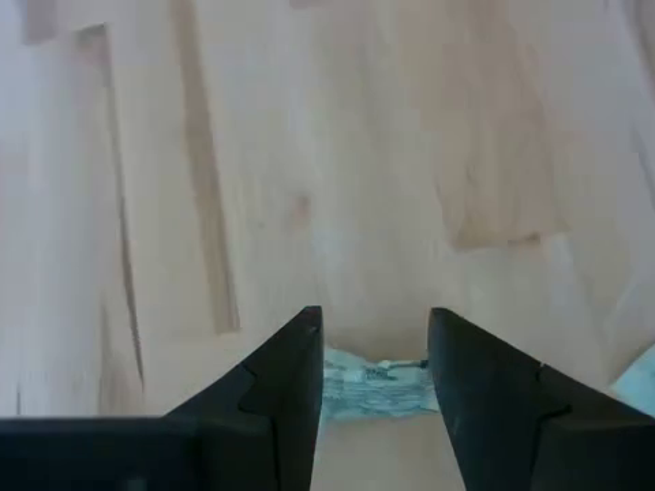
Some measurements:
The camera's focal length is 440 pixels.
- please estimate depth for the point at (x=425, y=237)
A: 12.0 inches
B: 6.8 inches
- B
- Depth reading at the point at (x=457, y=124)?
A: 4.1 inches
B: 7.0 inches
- B
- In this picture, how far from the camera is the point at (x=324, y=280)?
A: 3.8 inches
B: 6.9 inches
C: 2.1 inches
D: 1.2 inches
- B
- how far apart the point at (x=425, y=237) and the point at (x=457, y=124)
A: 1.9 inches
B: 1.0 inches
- A
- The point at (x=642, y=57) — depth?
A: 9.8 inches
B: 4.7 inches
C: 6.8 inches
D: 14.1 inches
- C
